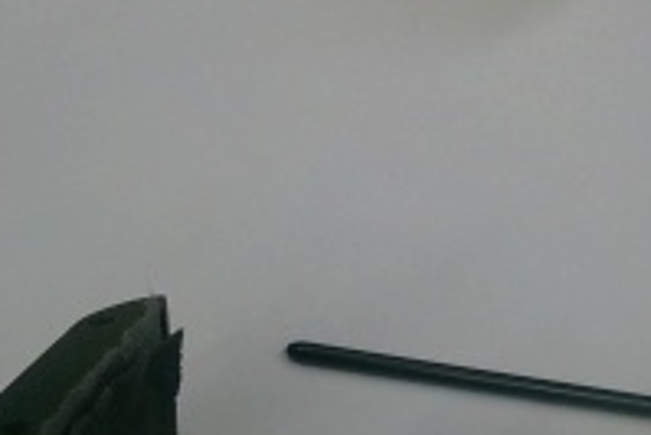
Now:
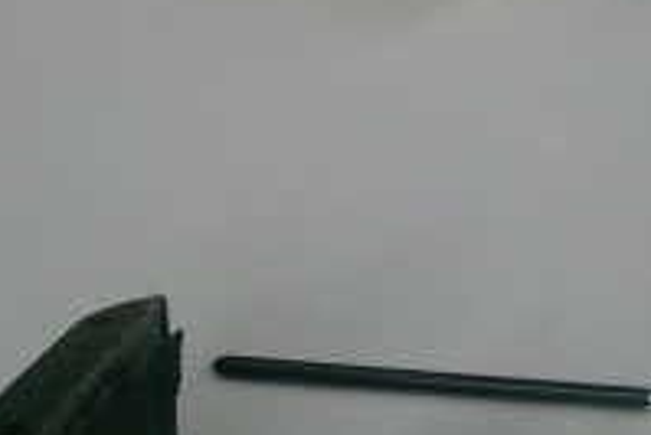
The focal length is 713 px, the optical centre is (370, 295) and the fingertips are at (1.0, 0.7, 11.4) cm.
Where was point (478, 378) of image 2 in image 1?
[486, 374]
